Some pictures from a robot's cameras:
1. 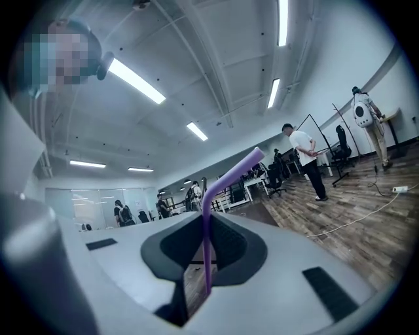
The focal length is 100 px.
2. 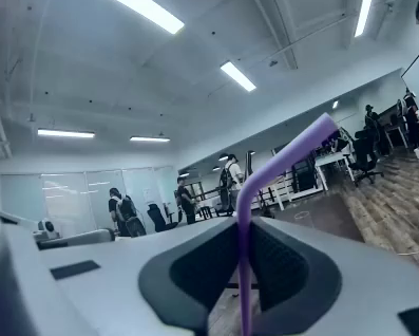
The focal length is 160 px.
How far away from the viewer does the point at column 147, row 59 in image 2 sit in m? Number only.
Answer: 2.7
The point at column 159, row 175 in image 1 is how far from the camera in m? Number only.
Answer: 5.9
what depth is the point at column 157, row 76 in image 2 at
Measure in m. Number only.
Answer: 3.3
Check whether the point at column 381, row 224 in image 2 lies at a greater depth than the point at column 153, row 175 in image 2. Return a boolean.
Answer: false
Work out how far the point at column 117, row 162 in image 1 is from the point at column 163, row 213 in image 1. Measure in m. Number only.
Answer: 3.4
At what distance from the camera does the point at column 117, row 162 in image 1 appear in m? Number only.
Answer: 3.9
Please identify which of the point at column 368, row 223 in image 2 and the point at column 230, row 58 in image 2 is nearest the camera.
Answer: point at column 368, row 223 in image 2
